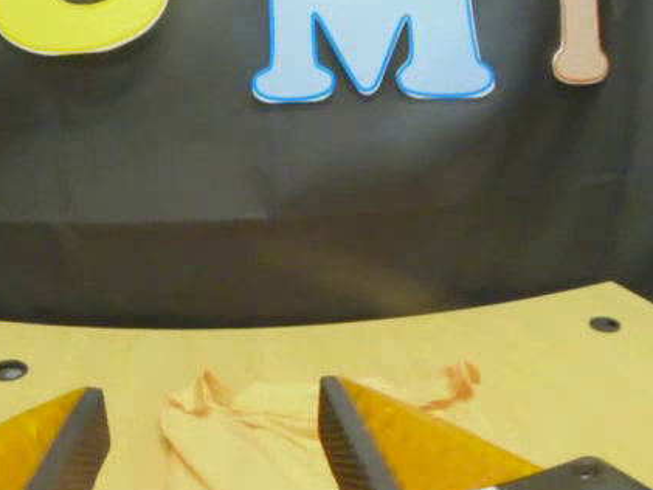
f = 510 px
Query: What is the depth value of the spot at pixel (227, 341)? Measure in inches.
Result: roughly 27.9 inches
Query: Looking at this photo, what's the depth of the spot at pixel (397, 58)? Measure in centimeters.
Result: roughly 71.0 centimeters
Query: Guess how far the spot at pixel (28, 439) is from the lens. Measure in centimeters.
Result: roughly 9.9 centimeters
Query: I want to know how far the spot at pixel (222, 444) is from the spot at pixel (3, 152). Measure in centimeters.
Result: roughly 58.3 centimeters
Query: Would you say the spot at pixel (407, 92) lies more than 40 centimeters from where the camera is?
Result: yes
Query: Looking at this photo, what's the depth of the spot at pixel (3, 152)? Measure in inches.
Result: roughly 25.1 inches
